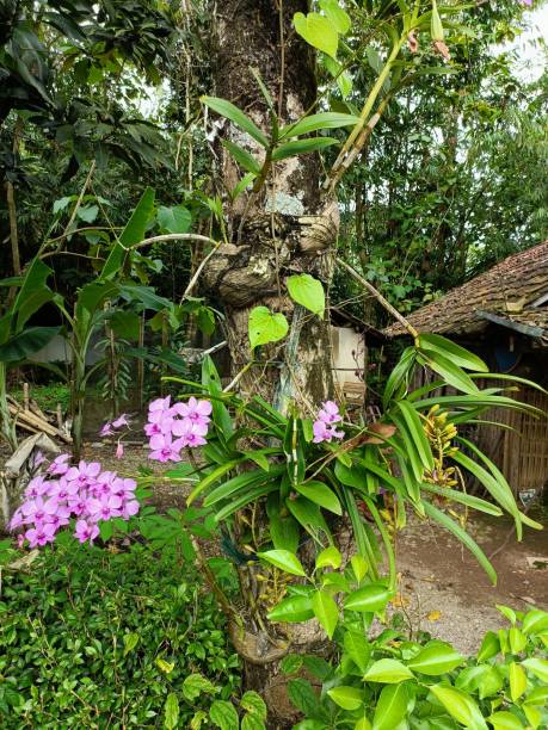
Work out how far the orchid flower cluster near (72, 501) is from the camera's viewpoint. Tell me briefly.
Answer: Looks like 136 cm.
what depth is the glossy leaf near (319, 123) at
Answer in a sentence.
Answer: The camera is 109 cm from the glossy leaf near (319, 123).
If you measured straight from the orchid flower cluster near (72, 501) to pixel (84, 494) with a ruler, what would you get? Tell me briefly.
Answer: Somewhere around 3 cm.
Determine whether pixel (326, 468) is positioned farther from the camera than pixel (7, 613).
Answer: No
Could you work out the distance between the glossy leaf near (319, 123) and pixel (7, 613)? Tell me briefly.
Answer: About 124 cm apart.
